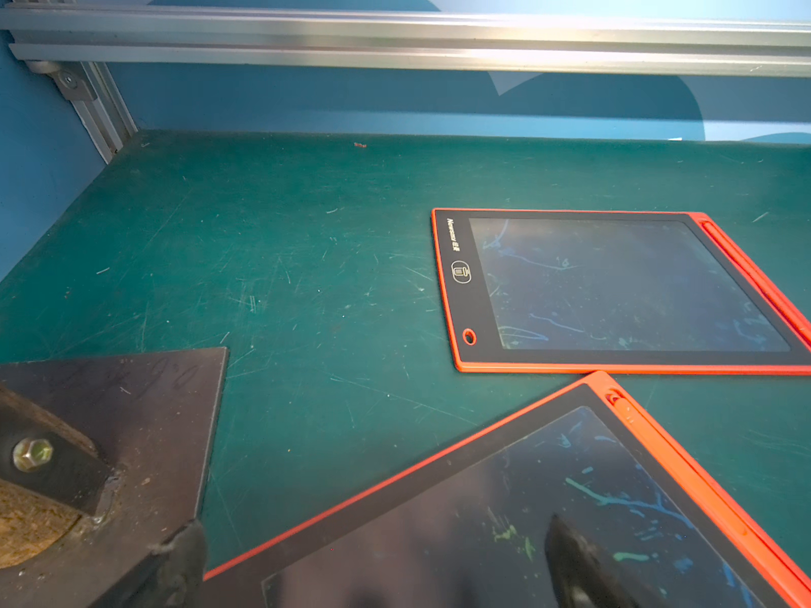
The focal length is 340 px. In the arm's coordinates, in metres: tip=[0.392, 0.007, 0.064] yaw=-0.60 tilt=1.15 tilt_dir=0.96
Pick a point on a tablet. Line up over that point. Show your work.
Tablet: pixel (572, 290)
Where the gripper would land: (374, 554)
Error right in the image ≈ 0.130 m
Error up in the image ≈ 0.137 m
Image right, in the arm's axes = (cos(yaw), sin(yaw)) = (cos(-0.60), sin(-0.60)) = (0.825, -0.565)
Image up, in the arm's axes = (-sin(yaw), cos(yaw)) = (0.565, 0.825)
Move = error right * image right + error up * image up = 0.130 * (0.825, -0.565) + 0.137 * (0.565, 0.825) = (0.185, 0.040) m
Goal = tip + move = (0.392, 0.007) + (0.185, 0.040) = (0.577, 0.047) m
Distance to move = sqrt(0.185^2 + 0.040^2) = 0.189 m
Lined up to begin with (within 0.02 m)? 0.189 >= 0.02, so no
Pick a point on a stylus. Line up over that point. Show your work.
Stylus: pixel (711, 229)
Where the gripper would land: (374, 554)
Error right in the image ≈ 0.259 m
Error up in the image ≈ 0.199 m
Image right, in the arm's axes = (cos(yaw), sin(yaw)) = (cos(-0.60), sin(-0.60)) = (0.825, -0.565)
Image up, in the arm's axes = (-sin(yaw), cos(yaw)) = (0.565, 0.825)
Move = error right * image right + error up * image up = 0.259 * (0.825, -0.565) + 0.199 * (0.565, 0.825) = (0.326, 0.018) m
Goal = tip + move = (0.392, 0.007) + (0.326, 0.018) = (0.718, 0.025) m
Distance to move = sqrt(0.326^2 + 0.018^2) = 0.326 m
Lined up to begin with (within 0.02 m)? 0.326 >= 0.02, so no
